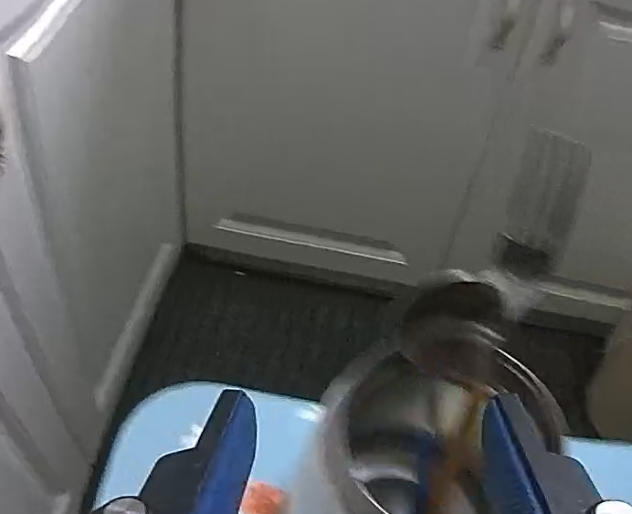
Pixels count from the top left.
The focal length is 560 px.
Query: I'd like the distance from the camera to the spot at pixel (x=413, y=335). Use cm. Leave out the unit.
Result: 18.4
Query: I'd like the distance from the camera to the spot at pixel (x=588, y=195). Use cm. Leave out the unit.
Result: 79.8
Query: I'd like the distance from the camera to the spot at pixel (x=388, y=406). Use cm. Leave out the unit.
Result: 19.0
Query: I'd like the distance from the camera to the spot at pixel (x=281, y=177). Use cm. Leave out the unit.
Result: 87.8
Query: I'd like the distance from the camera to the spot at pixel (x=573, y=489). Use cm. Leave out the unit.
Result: 8.1
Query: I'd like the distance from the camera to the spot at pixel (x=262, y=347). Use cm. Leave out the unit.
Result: 94.7
